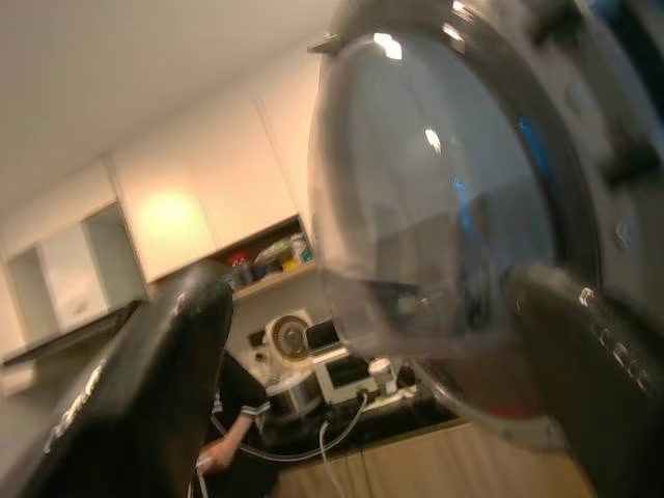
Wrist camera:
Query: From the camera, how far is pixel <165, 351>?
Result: I'd estimate 0.067m.
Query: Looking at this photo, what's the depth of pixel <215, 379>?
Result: 0.084m, roughly.
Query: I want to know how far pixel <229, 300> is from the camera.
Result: Pixel <229, 300> sits about 0.093m away.
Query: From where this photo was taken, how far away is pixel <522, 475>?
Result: About 0.919m from the camera.
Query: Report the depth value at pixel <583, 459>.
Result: Depth: 0.076m.
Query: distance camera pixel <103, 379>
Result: About 0.061m.
